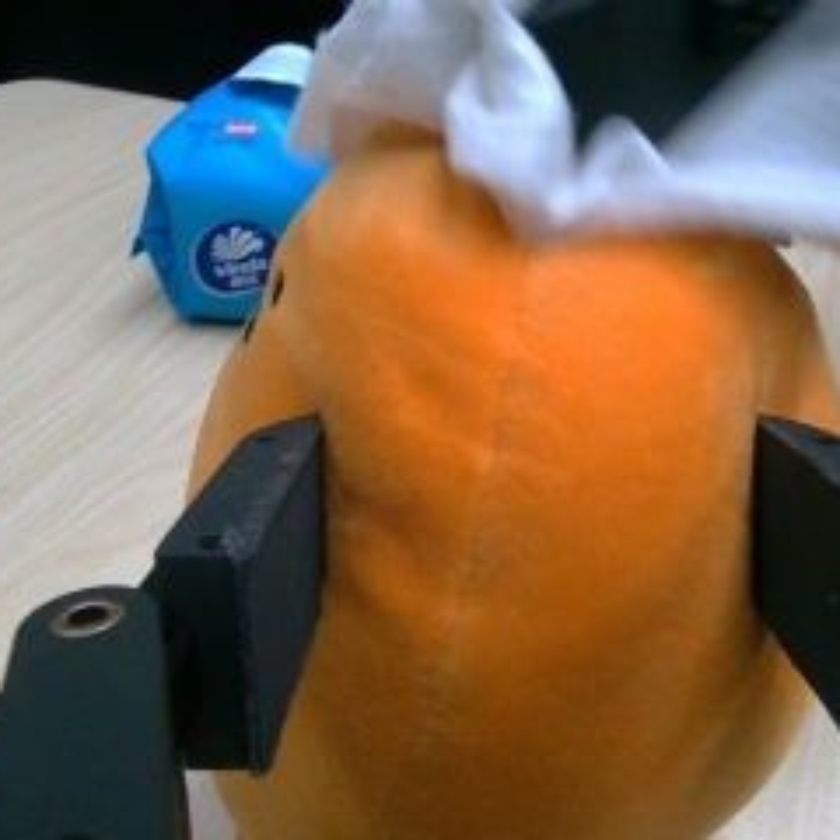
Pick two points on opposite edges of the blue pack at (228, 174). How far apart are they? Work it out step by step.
True size: about 10.9 cm
Endpoints: (168, 293), (294, 47)
Size in pixels = sqrt((294 - 168)^2 + (293 - 47)^2) = 276 px
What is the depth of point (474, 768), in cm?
7.6
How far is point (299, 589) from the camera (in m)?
0.075
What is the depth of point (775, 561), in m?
0.085
